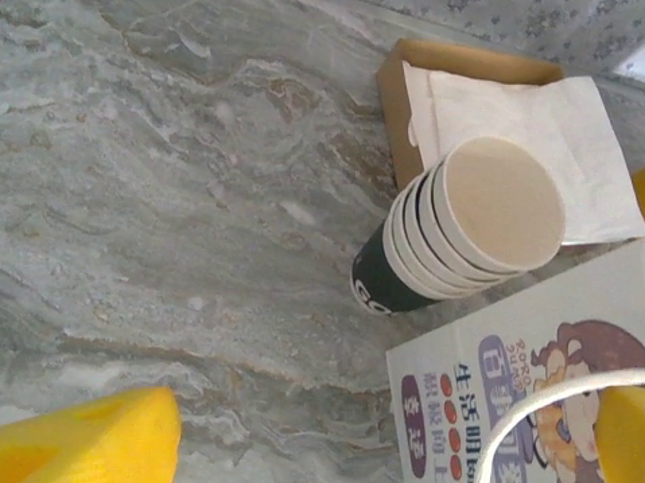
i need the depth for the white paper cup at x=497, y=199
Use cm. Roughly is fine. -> 35 centimeters
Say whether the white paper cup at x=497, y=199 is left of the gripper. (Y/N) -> N
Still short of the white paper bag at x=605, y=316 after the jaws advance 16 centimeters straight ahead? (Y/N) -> N
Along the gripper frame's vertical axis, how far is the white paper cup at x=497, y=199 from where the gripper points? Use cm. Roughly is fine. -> down: 7 centimeters
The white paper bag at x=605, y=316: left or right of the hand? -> right
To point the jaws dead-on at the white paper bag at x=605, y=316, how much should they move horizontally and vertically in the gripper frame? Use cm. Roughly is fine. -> right: 10 centimeters, down: 7 centimeters
